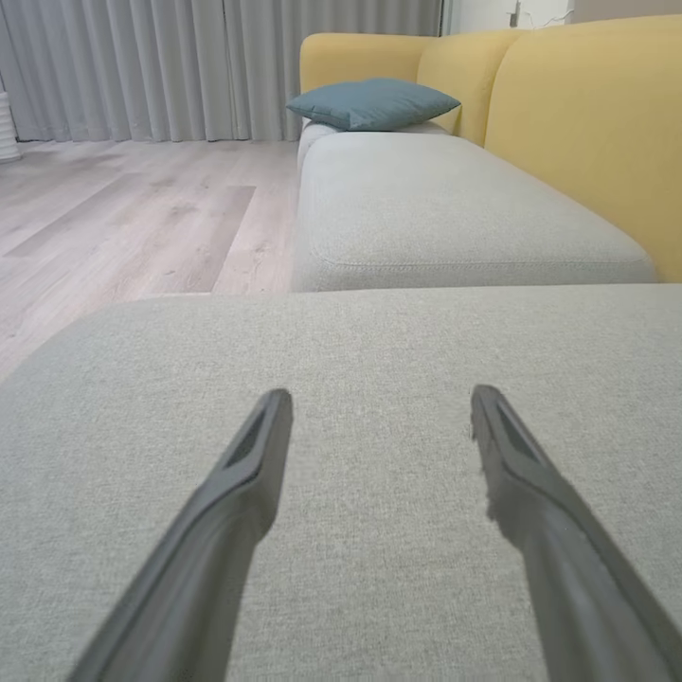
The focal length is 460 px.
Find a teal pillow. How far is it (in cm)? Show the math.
Position in the image: (381, 102)
Edges: (293, 110), (454, 99)
Span in pixels = √((454 - 293)² + (110 - 99)²) = 161 px
Actual span ≈ 60.5 cm
Distance from the camera = focal length × actual span / span in pixels = 460 × 60.5 / 161 = 172.9 cm
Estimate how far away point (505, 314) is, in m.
0.430
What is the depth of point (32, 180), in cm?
229.9
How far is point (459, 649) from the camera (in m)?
0.195
